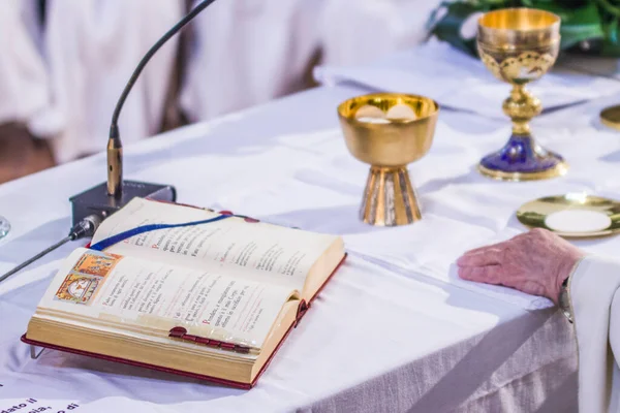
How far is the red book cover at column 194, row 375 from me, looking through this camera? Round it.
4 feet

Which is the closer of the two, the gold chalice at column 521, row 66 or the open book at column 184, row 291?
The open book

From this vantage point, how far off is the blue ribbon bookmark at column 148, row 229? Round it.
5 feet

